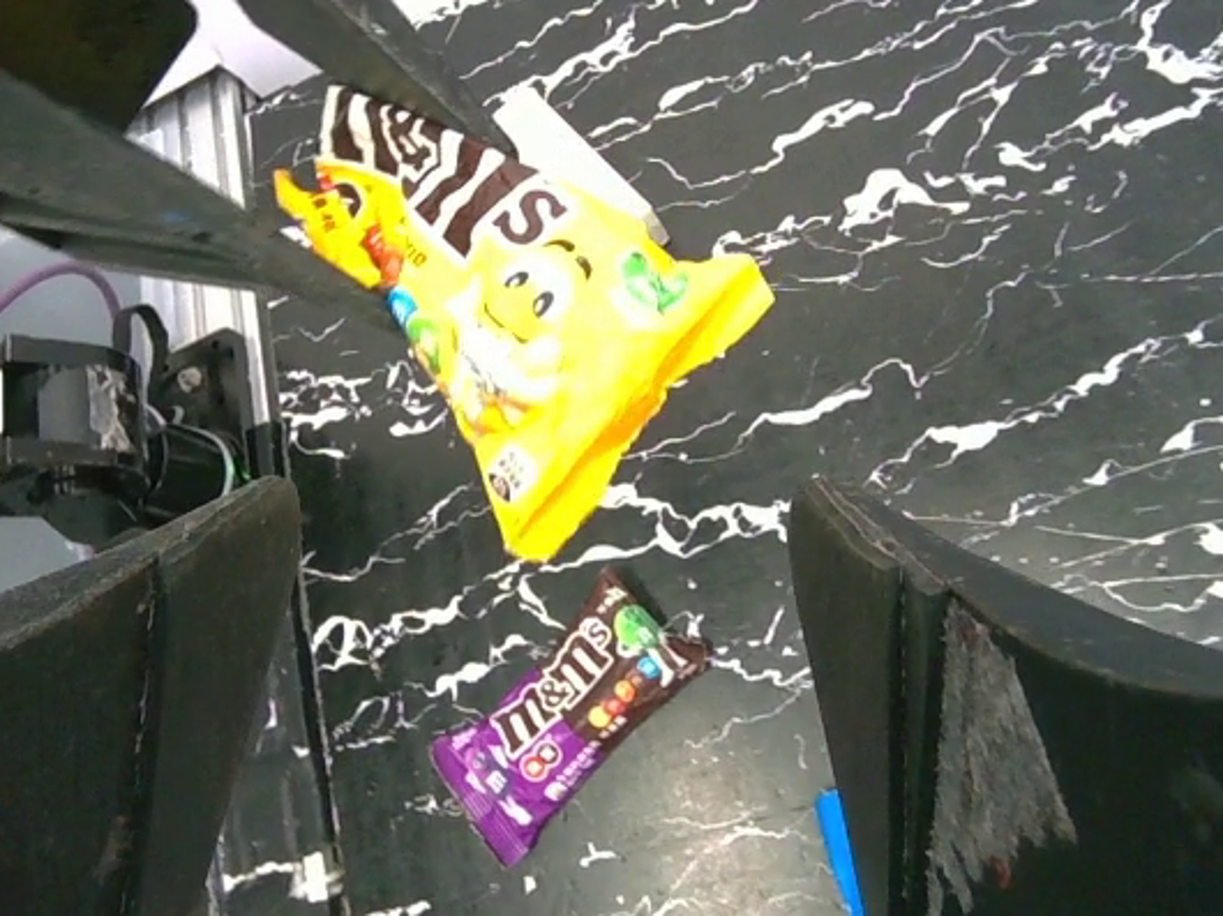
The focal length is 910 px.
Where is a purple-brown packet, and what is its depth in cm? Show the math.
Position in the image: (518, 762)
Edge pixels: (466, 811), (651, 618)
Size in pixels = √((651 − 466)² + (811 − 618)²) = 267 px
Real size ≈ 12.0 cm
Distance = focal length × real size / size in pixels = 910 × 12.0 / 267 = 40.9 cm
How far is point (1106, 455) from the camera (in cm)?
37.0
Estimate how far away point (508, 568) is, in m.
0.45
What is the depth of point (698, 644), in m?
0.40
